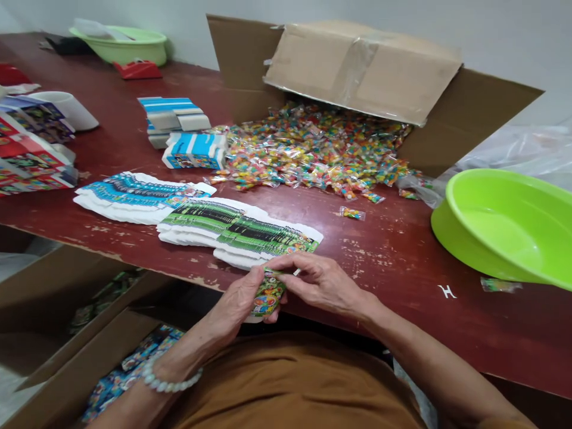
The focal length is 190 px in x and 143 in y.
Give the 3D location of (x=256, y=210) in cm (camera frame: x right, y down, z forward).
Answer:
(-6.3, -1.1, 42.3)

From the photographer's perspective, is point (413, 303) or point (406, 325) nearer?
point (406, 325)

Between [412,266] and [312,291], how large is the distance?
27.7 centimetres

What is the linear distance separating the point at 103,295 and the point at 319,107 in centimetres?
131.2

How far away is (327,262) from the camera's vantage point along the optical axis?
242 mm

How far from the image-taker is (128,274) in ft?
3.196

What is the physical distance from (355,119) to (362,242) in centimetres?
49.3

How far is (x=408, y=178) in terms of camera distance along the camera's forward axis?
49.5 cm

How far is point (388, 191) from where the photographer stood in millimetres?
504

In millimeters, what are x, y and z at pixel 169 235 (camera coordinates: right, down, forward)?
(-210, 50, 378)

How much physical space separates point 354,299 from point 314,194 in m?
0.344

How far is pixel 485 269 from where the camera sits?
35.5cm

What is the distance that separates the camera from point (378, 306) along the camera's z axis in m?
0.222

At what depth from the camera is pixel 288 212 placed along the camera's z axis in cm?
44.7

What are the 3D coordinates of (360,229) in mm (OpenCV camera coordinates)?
(174, 48, 419)

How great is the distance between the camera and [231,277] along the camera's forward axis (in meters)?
0.354

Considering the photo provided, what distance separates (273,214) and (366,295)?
11.34 inches

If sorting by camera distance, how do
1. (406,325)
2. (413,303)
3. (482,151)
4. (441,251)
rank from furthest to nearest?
(482,151), (441,251), (413,303), (406,325)

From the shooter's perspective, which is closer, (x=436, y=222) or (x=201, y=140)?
(x=436, y=222)

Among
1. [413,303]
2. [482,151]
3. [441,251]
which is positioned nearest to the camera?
[413,303]

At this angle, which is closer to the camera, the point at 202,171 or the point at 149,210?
the point at 149,210

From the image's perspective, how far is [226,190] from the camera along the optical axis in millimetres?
487

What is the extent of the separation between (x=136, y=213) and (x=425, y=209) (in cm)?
68.0
